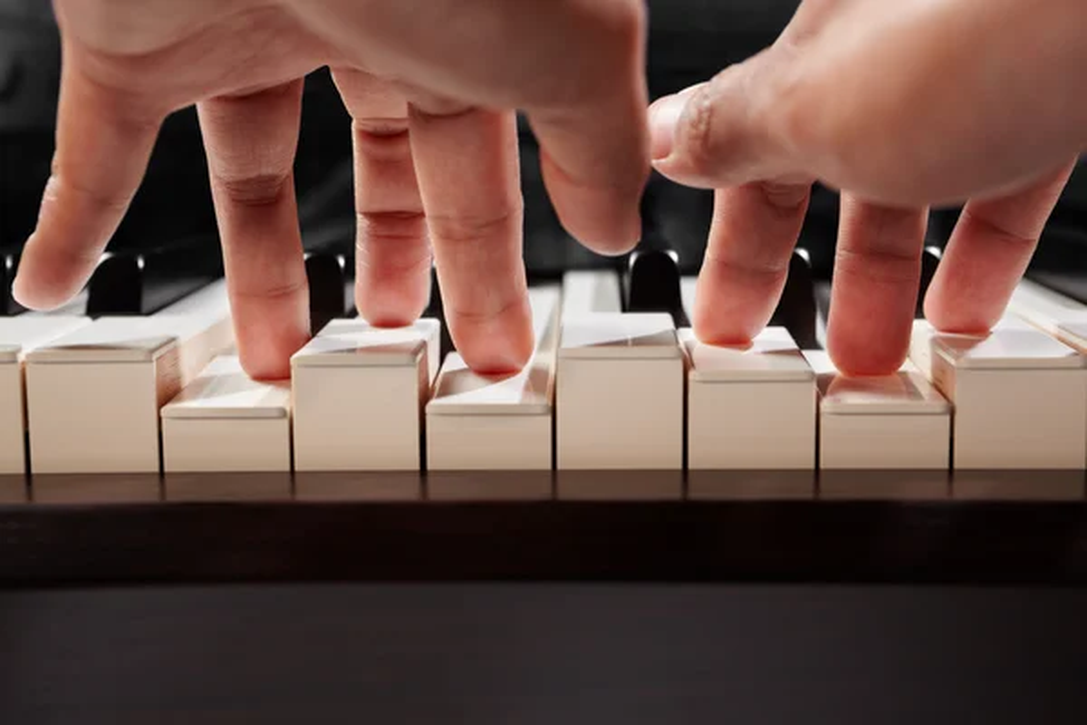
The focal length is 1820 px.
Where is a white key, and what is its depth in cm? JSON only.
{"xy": [120, 385], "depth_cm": 34.0}
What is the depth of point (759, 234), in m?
0.386
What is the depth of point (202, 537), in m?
0.326
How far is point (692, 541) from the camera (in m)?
0.327
